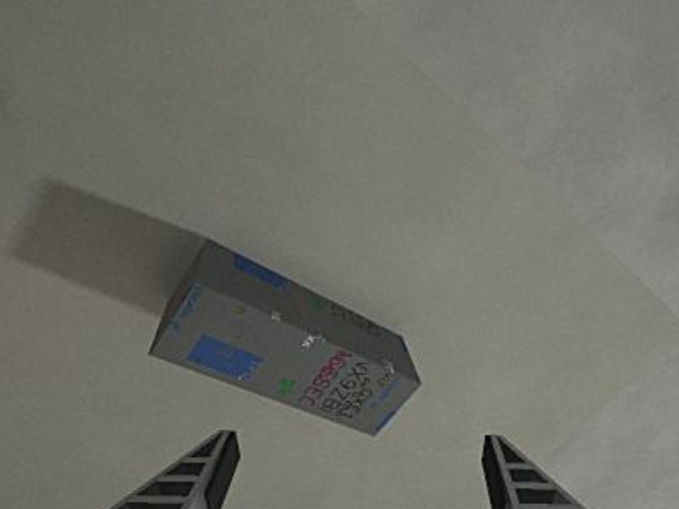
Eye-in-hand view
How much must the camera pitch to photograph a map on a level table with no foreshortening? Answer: 27 deg
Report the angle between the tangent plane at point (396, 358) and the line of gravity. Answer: 0 deg
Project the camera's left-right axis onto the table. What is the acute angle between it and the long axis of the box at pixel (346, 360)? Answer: 35 deg
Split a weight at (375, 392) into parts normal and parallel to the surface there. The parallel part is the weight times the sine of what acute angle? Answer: 0 deg
